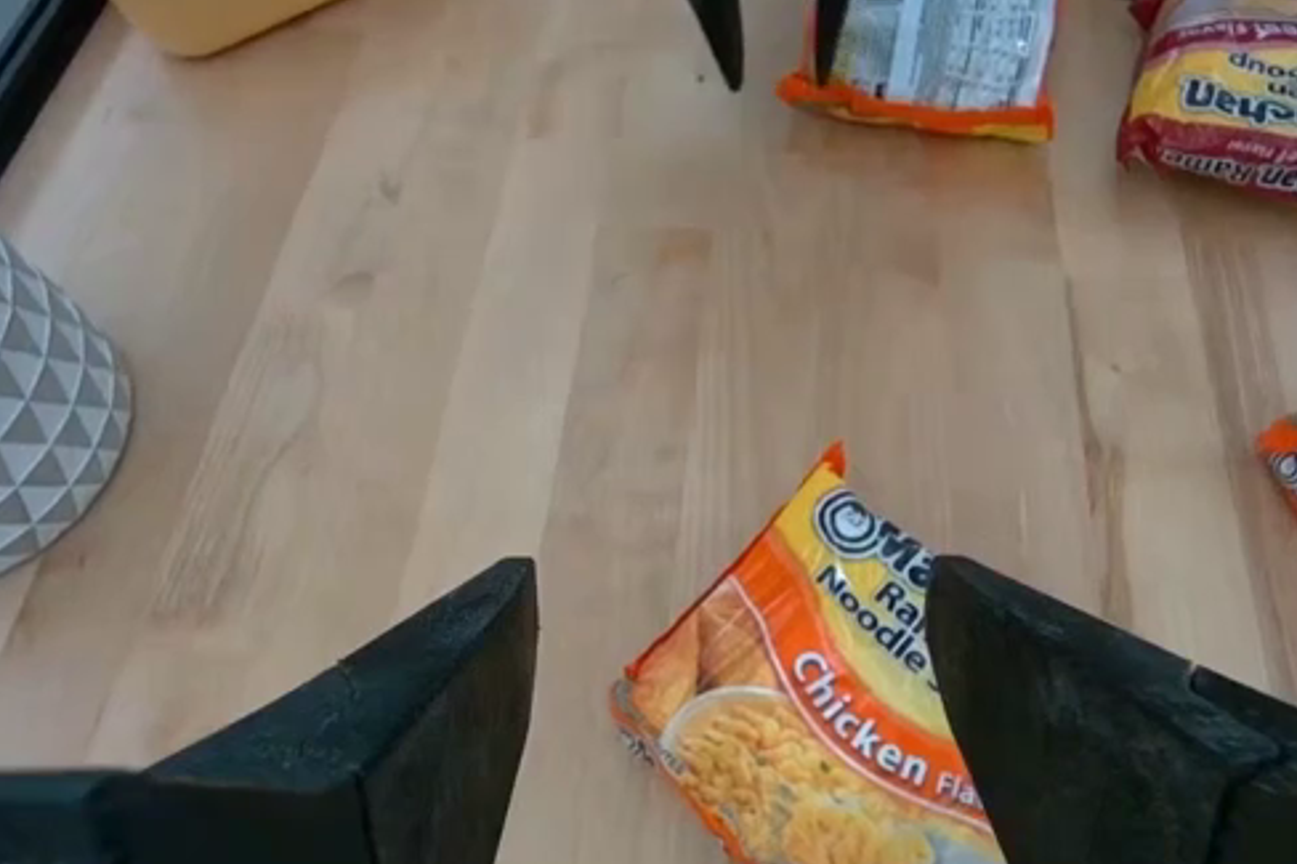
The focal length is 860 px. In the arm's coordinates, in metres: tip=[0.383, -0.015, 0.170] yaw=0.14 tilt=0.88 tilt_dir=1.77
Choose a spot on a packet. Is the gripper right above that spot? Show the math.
Packet: pixel (774, 700)
Going straight down, the gripper lands at: (736, 789)
Error right in the image ≈ 0.011 m
Error up in the image ≈ 0.023 m
Image right, in the arm's axes = (cos(yaw), sin(yaw)) = (cos(0.14), sin(0.14)) = (0.990, 0.140)
Image up, in the arm's axes = (-sin(yaw), cos(yaw)) = (-0.140, 0.990)
Move = error right × image right + error up × image up = 0.011 × (0.990, 0.140) + 0.023 × (-0.140, 0.990) = (0.008, 0.024) m
Target = tip + move = (0.383, -0.015) + (0.008, 0.024) = (0.391, 0.009) m
Length of the move = √(0.008² + 0.024²) = 0.025 m
Lined up (within 0.02 m)? 0.025 ≥ 0.02, so no
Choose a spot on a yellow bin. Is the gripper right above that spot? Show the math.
Yellow bin: pixel (203, 9)
Going straight down, the gripper lands at: (736, 789)
Error right in the image ≈ -0.240 m
Error up in the image ≈ 0.352 m
Image right, in the arm's axes = (cos(yaw), sin(yaw)) = (cos(0.14), sin(0.14)) = (0.990, 0.140)
Image up, in the arm's axes = (-sin(yaw), cos(yaw)) = (-0.140, 0.990)
Move = error right × image right + error up × image up = -0.240 × (0.990, 0.140) + 0.352 × (-0.140, 0.990) = (-0.287, 0.315) m
Target = tip + move = (0.383, -0.015) + (-0.287, 0.315) = (0.096, 0.300) m
Length of the move = √((-0.287)² + 0.315²) = 0.426 m
Lined up (within 0.02 m)? 0.426 ≥ 0.02, so no
